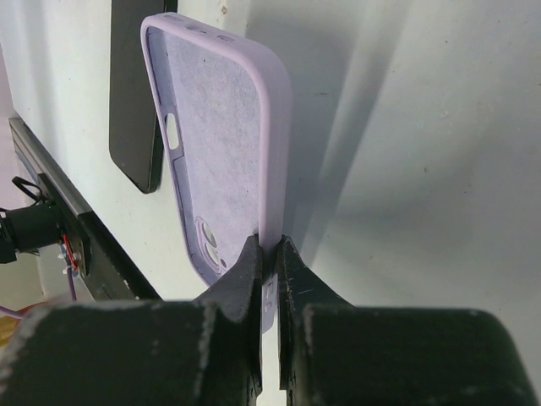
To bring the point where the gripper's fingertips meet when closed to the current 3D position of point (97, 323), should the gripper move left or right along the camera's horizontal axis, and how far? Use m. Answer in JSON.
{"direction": "left", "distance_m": 0.017}

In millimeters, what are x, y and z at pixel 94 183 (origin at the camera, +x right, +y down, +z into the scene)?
(-205, -25, 374)

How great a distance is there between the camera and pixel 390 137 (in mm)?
122

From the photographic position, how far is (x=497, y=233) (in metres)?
0.105

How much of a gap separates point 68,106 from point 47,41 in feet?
0.257

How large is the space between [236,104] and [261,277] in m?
0.064

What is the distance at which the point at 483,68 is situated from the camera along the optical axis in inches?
3.81

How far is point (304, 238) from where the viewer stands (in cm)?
16.4

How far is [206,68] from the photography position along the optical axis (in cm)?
12.4

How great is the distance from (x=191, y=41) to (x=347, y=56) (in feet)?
0.189

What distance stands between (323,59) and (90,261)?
435 mm

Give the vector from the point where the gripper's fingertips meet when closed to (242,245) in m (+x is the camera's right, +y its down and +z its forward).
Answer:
(-0.015, 0.003, 0.015)

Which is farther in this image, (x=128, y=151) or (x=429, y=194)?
(x=128, y=151)

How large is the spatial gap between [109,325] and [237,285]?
0.058m

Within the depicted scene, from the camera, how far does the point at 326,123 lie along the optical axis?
0.139 m

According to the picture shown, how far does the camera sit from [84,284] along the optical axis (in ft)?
1.624

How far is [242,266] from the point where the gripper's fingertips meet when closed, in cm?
4.5

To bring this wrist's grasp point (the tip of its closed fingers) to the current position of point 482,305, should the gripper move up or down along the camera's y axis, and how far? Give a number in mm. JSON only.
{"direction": "down", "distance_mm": 18}

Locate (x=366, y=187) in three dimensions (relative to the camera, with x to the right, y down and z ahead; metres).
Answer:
(0.037, -0.007, 0.134)

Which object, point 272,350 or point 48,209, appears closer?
point 272,350

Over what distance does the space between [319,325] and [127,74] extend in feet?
0.843

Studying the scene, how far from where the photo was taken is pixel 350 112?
131mm

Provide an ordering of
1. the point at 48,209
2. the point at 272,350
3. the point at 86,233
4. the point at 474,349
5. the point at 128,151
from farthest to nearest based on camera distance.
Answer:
1. the point at 48,209
2. the point at 86,233
3. the point at 128,151
4. the point at 272,350
5. the point at 474,349

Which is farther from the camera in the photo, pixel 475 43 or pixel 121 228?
pixel 121 228

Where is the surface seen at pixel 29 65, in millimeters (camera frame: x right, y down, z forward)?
(-342, -195, 455)

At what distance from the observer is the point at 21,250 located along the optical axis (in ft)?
1.470

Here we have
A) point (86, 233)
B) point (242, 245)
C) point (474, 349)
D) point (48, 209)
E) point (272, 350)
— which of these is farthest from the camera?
point (48, 209)
